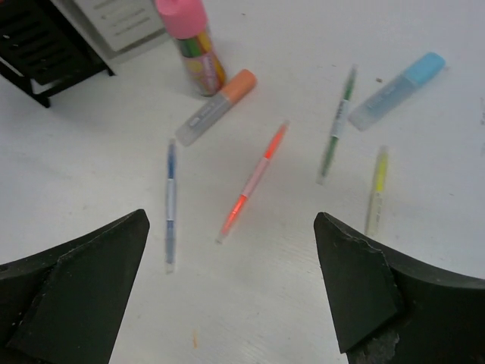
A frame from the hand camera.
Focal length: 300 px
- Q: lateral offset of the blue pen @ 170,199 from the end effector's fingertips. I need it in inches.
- 3.0 inches left
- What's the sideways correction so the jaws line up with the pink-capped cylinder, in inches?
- 1.9 inches left
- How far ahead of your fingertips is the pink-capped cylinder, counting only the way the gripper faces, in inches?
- 8.0 inches
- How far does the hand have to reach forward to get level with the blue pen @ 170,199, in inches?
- 4.6 inches
